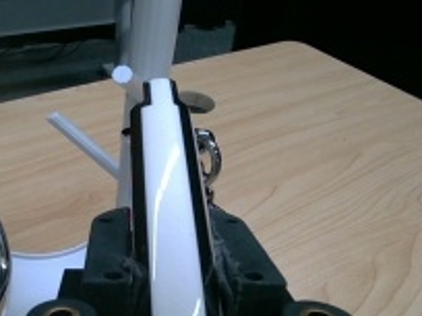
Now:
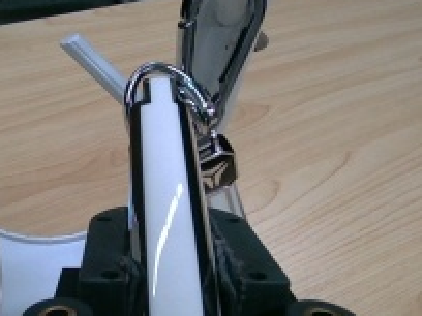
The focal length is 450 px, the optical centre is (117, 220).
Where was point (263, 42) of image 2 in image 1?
[211, 106]
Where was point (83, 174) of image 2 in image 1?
[69, 211]
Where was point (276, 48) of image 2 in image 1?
[222, 110]
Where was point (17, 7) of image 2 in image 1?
[11, 81]
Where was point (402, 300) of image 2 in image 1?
[310, 290]
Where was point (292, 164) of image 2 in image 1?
[230, 197]
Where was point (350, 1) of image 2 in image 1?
[283, 70]
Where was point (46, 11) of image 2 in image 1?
[38, 83]
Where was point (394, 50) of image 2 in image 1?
[316, 107]
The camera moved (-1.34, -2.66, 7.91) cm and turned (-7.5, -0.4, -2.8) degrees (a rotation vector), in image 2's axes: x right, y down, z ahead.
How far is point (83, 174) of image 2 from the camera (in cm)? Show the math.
Match in image 1: (69, 211)
Lens distortion: small
Corrected for the turn = (69, 211) rotated by (7.5, 0.4, 2.8) degrees = (74, 149)
Parallax in y = 149 - 174 = -25 px
Pixels from centre = 149 - 220 = -71 px
Depth = (focal length × move down - pixels from centre × move ahead) / parallax = (450 × (-2.66) - (-71) × 7.91) / (-25) = (-1197 - (-561.61)) / (-25) = -635.39 / (-25) = 25.4 cm
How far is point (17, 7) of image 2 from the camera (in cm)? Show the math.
Match in image 1: (11, 81)
Lens distortion: small
Corrected for the turn = (11, 81) rotated by (7.5, 0.4, 2.8) degrees = (18, 8)
Parallax in x = 18 - 17 = 1 px, too small to triangulate
Estimated depth ≈ 168.5 cm
